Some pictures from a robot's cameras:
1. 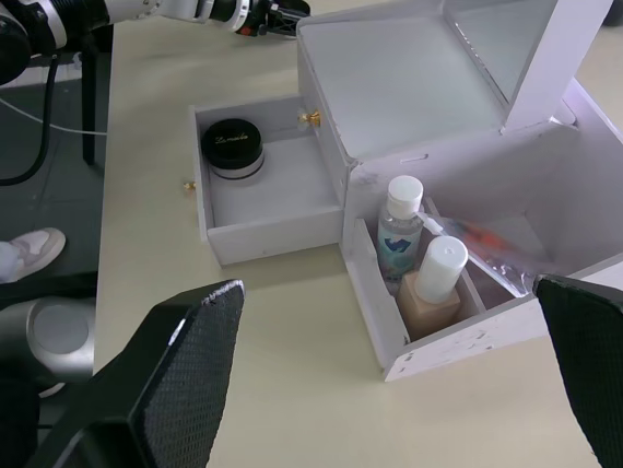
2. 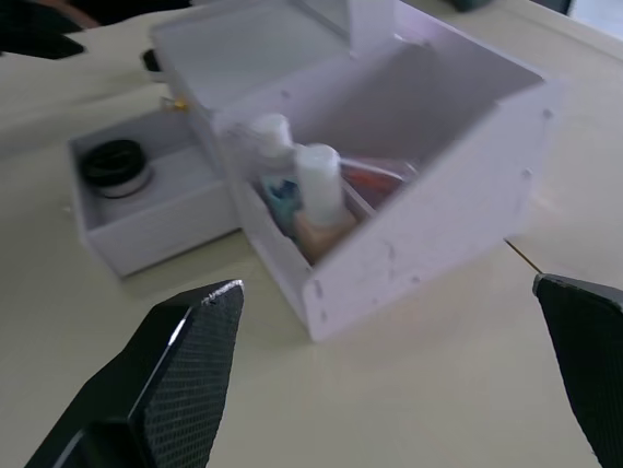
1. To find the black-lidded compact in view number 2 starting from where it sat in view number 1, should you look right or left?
left
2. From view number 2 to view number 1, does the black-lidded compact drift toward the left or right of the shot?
right
